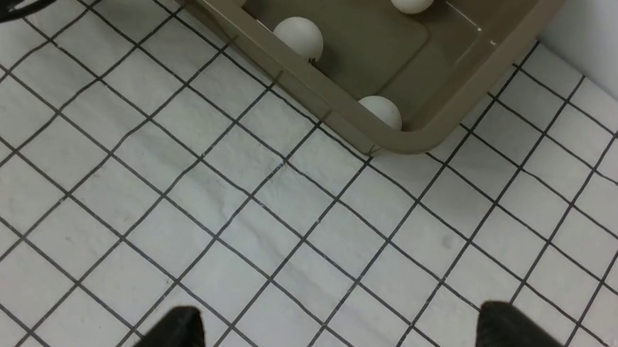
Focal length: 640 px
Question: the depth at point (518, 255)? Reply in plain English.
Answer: Point (518, 255) has a depth from the camera of 0.486m.

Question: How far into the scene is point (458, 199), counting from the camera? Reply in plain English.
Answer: The z-distance from the camera to point (458, 199) is 0.496m.

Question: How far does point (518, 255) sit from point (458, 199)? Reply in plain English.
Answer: The 3D distance between point (458, 199) and point (518, 255) comes to 0.061m.

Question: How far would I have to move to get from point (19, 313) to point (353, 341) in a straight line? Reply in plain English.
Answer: The segment joining point (19, 313) and point (353, 341) has a length of 0.218m.

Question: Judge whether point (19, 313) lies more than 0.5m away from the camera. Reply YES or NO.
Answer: NO.

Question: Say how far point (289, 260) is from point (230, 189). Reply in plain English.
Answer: Between point (289, 260) and point (230, 189), the distance is 0.067m.

